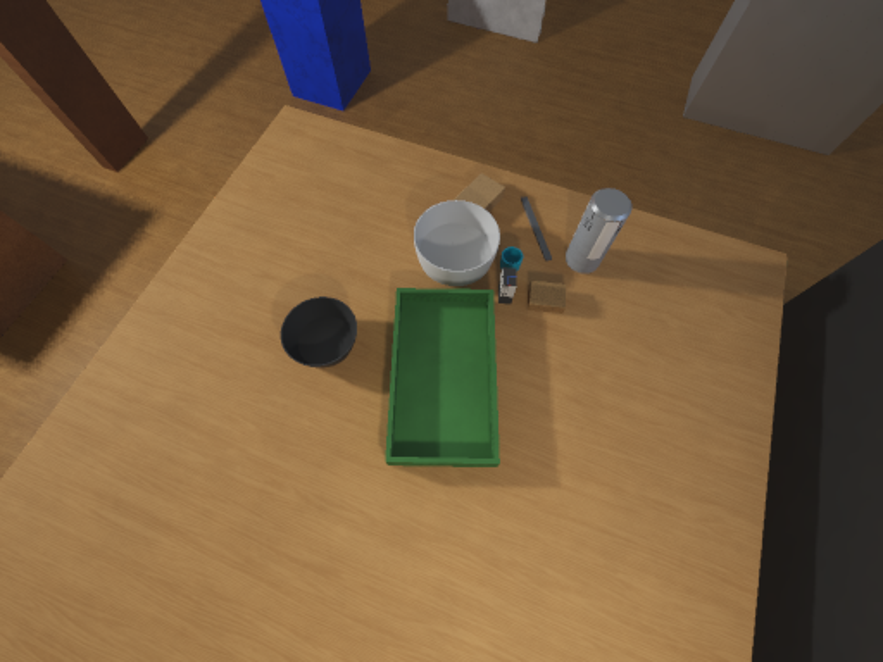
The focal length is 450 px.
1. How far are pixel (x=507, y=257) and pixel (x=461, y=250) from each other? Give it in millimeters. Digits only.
72
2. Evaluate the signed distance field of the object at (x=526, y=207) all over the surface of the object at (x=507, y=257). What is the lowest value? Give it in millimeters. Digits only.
41
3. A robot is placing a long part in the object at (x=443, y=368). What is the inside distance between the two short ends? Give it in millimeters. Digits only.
226
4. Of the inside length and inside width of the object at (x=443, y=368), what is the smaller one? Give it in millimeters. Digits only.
125
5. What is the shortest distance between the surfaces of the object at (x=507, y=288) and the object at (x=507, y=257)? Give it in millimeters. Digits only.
22
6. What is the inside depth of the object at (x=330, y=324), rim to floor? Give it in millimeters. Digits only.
36
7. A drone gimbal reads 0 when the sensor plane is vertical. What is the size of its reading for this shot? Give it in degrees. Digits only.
66
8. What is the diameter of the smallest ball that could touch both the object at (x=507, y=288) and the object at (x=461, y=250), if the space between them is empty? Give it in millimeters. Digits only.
23
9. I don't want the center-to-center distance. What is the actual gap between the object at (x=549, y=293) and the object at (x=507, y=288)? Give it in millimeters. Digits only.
24
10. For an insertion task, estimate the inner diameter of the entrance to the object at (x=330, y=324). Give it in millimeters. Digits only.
98
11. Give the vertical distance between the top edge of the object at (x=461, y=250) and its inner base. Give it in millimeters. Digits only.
46
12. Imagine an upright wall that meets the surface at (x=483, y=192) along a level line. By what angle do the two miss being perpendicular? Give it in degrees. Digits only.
1
